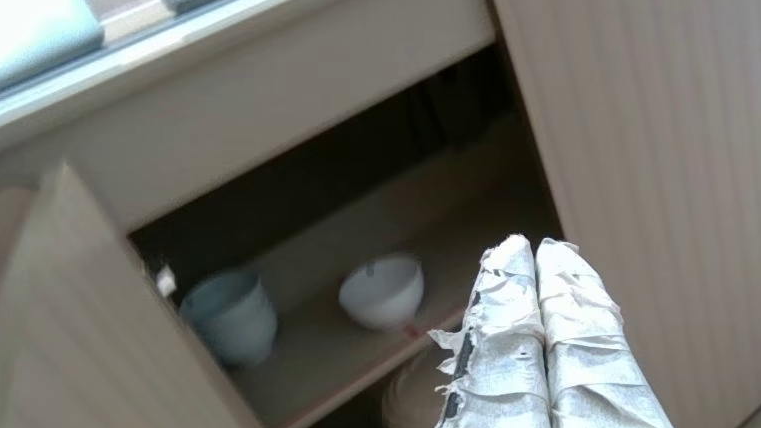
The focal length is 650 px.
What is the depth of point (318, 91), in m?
0.559
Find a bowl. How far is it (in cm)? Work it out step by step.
Location: (391, 270)
Opposite edges: (342, 306), (423, 282)
Size in the image = sqrt((423 - 342)^2 + (306 - 282)^2) = 84 px
Actual size: about 11.8 cm
Distance from the camera = focal length * actual size / size in the image = 650 * 11.8 / 84 = 91.3 cm
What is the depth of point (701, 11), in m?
0.757
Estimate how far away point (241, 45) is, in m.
0.515
